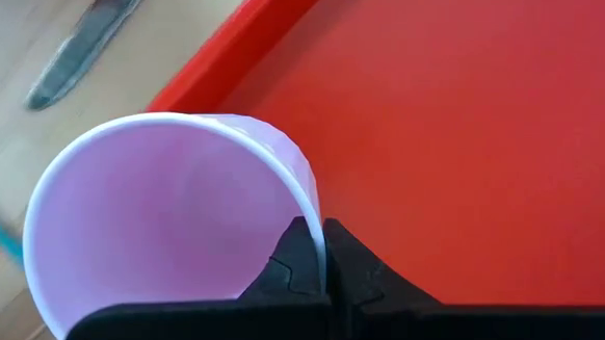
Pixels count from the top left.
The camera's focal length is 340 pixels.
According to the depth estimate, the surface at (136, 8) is 0.185 metres from the camera.
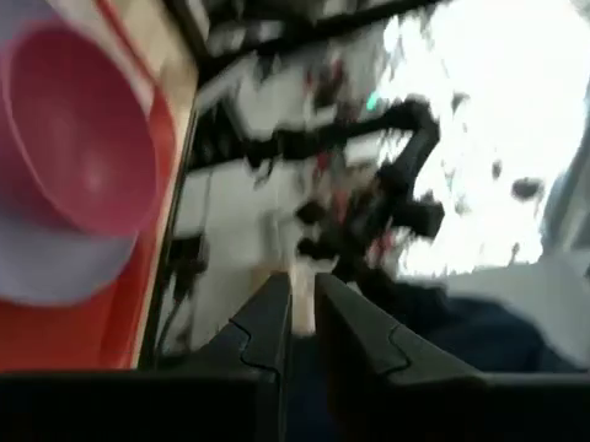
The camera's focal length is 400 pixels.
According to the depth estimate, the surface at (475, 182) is 3.882 metres from the camera.
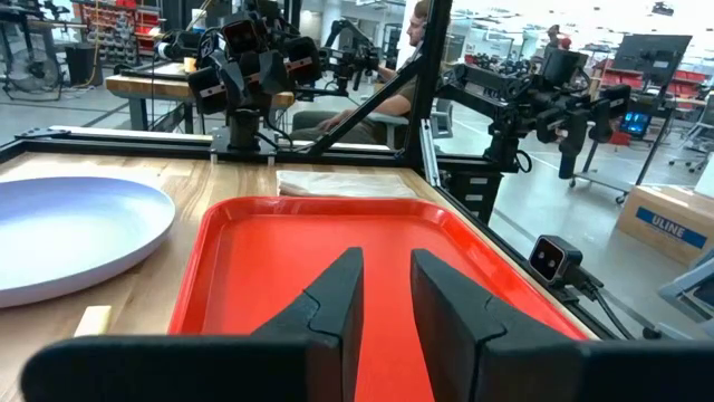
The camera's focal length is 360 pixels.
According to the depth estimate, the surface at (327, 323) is 0.067 metres from the camera.
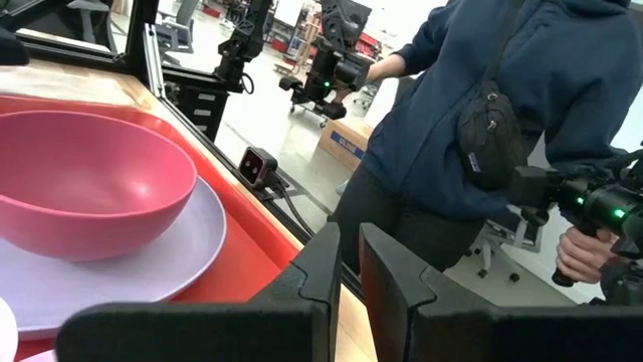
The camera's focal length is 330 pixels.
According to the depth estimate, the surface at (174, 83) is 0.779 metres from the camera.
